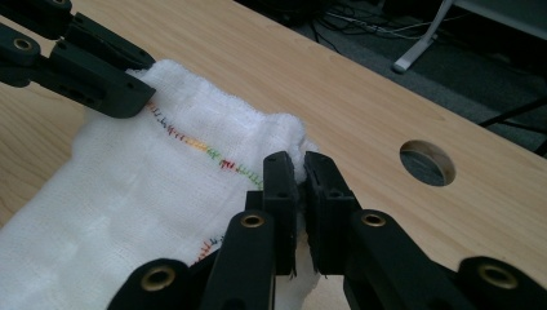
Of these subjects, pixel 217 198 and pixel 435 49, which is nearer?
pixel 217 198

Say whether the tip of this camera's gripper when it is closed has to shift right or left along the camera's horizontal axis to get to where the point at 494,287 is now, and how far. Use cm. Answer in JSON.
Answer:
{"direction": "right", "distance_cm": 3.1}

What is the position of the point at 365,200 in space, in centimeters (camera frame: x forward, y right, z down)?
(21.5, 7.1, 3.5)

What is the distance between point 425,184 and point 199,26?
0.293 m

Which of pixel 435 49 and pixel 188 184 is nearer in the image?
pixel 188 184

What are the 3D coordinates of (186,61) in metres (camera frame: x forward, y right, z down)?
(0.288, -0.089, -0.096)

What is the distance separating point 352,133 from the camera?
0.839 ft

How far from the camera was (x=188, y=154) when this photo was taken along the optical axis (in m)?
0.114

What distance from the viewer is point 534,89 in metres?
1.533

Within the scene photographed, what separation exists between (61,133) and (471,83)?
1.820 metres

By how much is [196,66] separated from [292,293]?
25.1cm

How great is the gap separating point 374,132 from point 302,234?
0.193 meters

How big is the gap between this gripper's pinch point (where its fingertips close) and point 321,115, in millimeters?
163

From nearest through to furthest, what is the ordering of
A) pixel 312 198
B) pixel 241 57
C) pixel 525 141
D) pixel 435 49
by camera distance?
1. pixel 312 198
2. pixel 241 57
3. pixel 525 141
4. pixel 435 49

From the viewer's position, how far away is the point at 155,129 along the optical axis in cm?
12.2

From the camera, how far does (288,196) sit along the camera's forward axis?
0.073m

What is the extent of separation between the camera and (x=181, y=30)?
0.320m

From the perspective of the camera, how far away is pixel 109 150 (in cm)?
12.3

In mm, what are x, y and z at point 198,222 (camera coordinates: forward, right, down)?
(101, -27, 24)

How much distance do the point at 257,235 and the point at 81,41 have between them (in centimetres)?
10.3

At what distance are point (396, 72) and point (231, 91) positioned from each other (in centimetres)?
143.4

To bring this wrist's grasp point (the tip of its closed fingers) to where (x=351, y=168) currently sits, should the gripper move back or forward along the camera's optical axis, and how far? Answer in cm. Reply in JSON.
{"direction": "forward", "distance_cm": 11.9}

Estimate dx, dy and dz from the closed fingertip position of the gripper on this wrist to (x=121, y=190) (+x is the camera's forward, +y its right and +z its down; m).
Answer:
(0.004, -0.072, 0.008)

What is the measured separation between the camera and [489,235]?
210 mm

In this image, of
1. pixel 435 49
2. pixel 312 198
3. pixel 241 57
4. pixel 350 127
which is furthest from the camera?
pixel 435 49

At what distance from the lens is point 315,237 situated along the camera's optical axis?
80 mm

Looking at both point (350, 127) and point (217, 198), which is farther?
point (350, 127)
